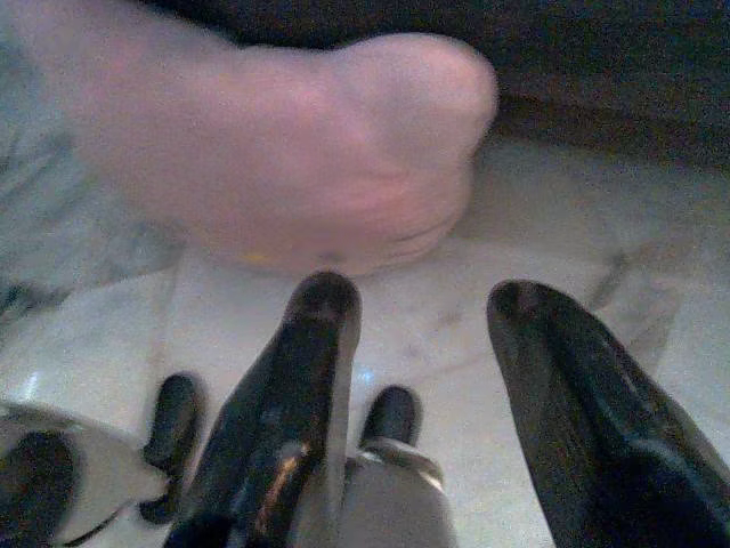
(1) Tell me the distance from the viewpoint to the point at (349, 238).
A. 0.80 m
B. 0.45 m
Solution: B. 0.45 m
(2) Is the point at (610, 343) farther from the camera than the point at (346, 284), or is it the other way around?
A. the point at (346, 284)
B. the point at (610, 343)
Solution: A. the point at (346, 284)
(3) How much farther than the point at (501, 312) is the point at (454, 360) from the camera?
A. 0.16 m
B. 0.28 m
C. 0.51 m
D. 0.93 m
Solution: C. 0.51 m
